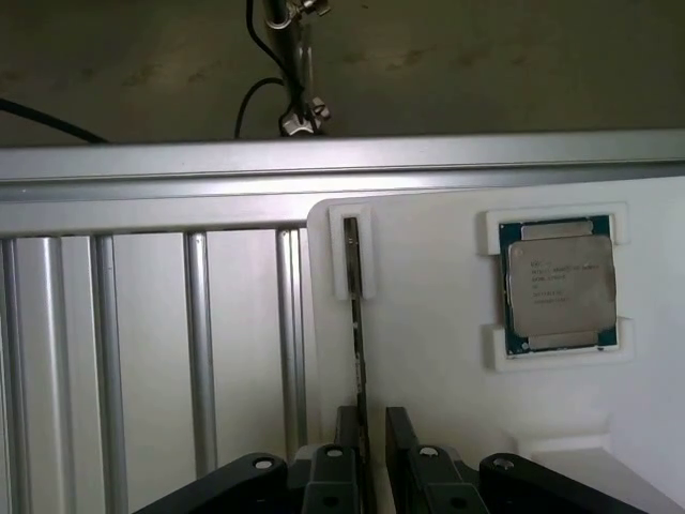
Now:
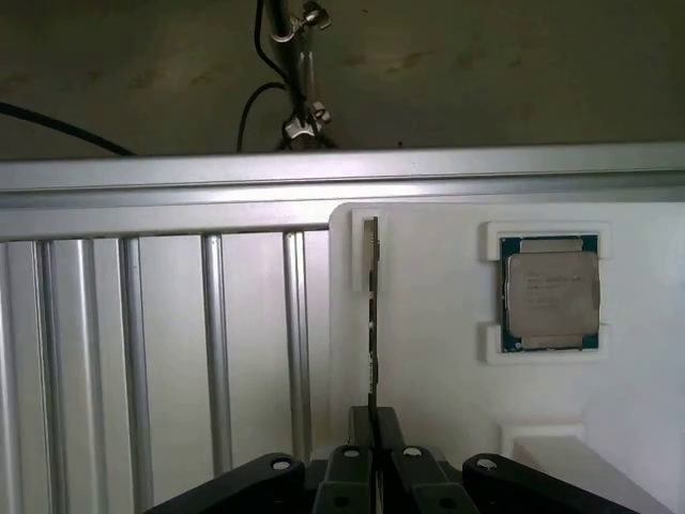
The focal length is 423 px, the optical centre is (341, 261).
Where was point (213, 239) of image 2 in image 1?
[198, 237]
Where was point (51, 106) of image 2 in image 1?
[45, 104]
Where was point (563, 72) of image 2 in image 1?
[567, 69]
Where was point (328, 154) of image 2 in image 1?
[323, 141]
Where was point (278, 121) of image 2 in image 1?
[275, 117]
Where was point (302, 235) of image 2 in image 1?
[297, 232]
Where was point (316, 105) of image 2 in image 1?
[315, 101]
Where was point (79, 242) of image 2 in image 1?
[46, 240]
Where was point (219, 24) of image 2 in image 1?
[217, 20]
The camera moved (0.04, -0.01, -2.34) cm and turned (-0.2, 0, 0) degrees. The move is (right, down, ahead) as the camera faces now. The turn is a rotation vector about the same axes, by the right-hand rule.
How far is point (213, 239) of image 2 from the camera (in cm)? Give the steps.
Match in image 1: (198, 237)
Lens distortion: small
With the camera's turn undone = (198, 237) rotated by (0.2, 0, 0) degrees = (198, 236)
Shift in x = 198 − 213 = -15 px
Pixels from centre = 198 − 341 = -143 px
Depth = (focal length × move right − pixels from centre × move ahead) / shift = (423 × 0.04 − (-143) × (-2.34)) / (-15) = (16.92 − 334.62) / (-15) = -317.7 / (-15) = 21.2 cm
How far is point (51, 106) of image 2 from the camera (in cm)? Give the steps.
Match in image 1: (45, 104)
Lens distortion: small
With the camera's turn undone = (45, 104) rotated by (0.2, 0, 0) degrees = (45, 102)
Shift in x = 45 − 51 = -6 px, too small to triangulate
Depth by eye ≈ 102.9 cm
